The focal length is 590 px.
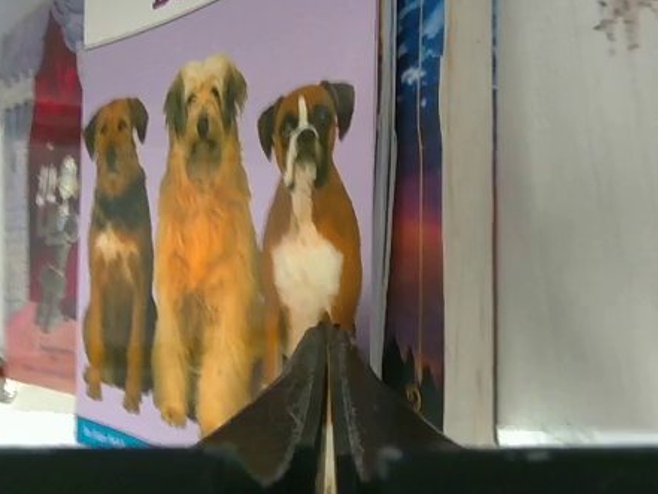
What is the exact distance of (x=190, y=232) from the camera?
0.658 ft

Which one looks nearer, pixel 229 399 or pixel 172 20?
pixel 229 399

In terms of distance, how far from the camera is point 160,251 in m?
0.21

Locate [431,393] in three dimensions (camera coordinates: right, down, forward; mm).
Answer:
(26, 37, 146)

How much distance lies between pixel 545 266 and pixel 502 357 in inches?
1.16

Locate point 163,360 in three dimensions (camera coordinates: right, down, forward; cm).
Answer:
(-5.9, 4.0, 20.8)

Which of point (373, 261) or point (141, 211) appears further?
point (141, 211)

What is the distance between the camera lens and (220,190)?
190 millimetres

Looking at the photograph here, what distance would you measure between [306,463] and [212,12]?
163mm

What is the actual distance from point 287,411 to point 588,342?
3.90 inches

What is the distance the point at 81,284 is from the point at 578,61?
0.667ft

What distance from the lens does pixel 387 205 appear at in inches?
5.98

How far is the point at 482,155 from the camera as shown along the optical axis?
0.16m

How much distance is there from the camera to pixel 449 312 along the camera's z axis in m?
0.15

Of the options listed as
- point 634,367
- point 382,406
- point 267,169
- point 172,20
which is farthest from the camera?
point 172,20

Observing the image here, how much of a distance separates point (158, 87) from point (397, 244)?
114mm

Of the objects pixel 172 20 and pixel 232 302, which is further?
pixel 172 20

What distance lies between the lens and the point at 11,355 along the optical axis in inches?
12.89

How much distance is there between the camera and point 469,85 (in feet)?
0.52

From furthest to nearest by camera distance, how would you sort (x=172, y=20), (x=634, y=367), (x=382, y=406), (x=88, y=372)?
(x=88, y=372), (x=172, y=20), (x=634, y=367), (x=382, y=406)

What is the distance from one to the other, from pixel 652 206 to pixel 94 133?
7.97 inches

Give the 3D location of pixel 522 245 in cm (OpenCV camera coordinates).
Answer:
(5.5, 0.0, 16.6)

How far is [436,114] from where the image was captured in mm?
145
